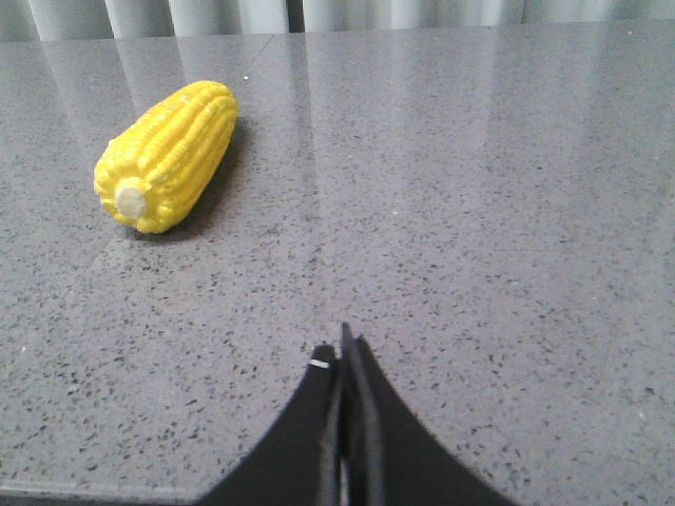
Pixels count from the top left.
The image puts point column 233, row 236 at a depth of 269 millimeters.
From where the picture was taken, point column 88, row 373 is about 193 millimeters away.
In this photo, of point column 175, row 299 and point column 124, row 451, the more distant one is point column 175, row 299.
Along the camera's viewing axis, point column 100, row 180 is 250 millimeters out.
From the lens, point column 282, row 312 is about 217 millimeters away.
